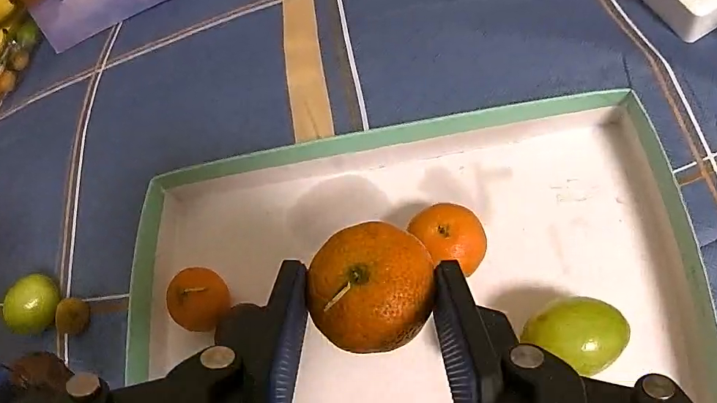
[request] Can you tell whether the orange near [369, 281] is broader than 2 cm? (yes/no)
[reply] yes
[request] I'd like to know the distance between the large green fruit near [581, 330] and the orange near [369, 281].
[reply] roughly 11.1 cm
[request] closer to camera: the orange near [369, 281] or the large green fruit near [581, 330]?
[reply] the orange
